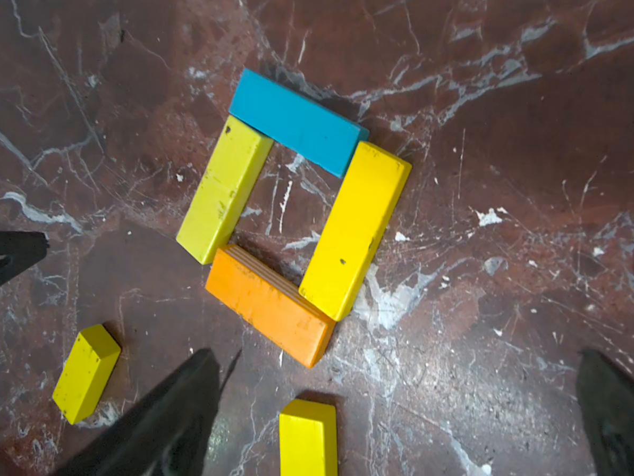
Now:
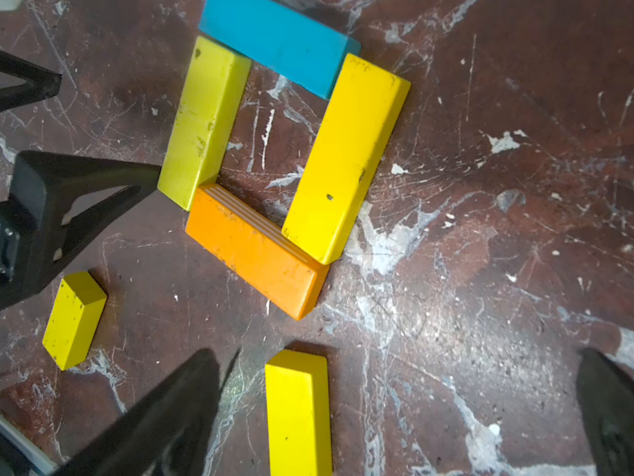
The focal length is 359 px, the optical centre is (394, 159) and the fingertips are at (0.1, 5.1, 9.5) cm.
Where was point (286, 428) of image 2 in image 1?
[298, 475]
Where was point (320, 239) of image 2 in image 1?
[334, 298]
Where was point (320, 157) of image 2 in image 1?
[335, 227]
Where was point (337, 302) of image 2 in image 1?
[345, 354]
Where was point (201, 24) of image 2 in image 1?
[230, 108]
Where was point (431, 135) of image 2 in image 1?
[429, 209]
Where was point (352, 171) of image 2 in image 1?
[363, 240]
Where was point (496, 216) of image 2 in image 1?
[483, 278]
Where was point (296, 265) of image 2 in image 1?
[309, 318]
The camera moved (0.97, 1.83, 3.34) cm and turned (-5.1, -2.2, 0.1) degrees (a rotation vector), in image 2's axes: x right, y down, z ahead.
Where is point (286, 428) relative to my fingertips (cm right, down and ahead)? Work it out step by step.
Match in image 1: (298, 475)
Lens distortion: small
Without the rotation = (298, 475) rotated by (5.1, 2.2, -0.1) degrees = (319, 420)
Disparity in x = 319 - 286 = 33 px
Pixels from centre = 319 - 394 = -75 px
Depth = (focal length * move right - pixels from centre * move ahead) / disparity = (359 * 0.97 - (-75) * 3.34) / 33 = (348.23 - (-250.5)) / 33 = 598.73 / 33 = 18.1 cm
Right of the camera ≈ -5.4 cm
Down from the camera ≈ 12.7 cm
From the fingertips = (right, down, depth) - fingertips = (-5.4, 12.7, 18.1) - (0.1, 5.1, 9.5) = (-5.5, 7.6, 8.6) cm
Would closing now pinch that exact spot? no
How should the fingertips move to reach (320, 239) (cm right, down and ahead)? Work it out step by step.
Match in image 1: (334, 298)
Lens distortion: small
Without the rotation = (334, 298) rotated by (5.1, 2.2, -0.1) degrees = (350, 262)
Disparity in x = 350 - 320 = 30 px
Pixels from centre = 350 - 394 = -44 px
Depth = (focal length * move right - pixels from centre * move ahead) / disparity = (359 * 0.97 - (-44) * 3.34) / 30 = (348.23 - (-146.96)) / 30 = 495.19 / 30 = 16.5 cm
Right of the camera ≈ -3.4 cm
Down from the camera ≈ 3.4 cm
From the fingertips = (right, down, depth) - fingertips = (-3.4, 3.4, 16.5) - (0.1, 5.1, 9.5) = (-3.5, -1.7, 7.0) cm
Would closing now pinch that exact spot? no
